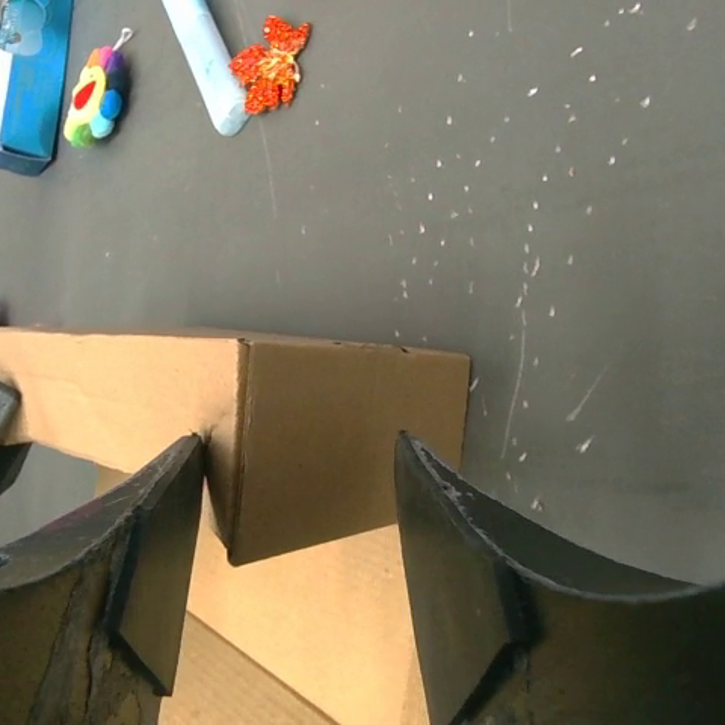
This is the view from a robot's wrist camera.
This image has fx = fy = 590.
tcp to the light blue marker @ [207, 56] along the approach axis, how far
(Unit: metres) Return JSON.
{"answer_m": 0.237}

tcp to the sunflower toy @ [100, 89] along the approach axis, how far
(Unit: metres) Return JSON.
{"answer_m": 0.318}

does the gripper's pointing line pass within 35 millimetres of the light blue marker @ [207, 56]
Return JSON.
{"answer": false}

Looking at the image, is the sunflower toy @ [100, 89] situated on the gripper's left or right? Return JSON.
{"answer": "left"}

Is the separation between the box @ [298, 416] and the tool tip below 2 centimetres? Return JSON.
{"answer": true}

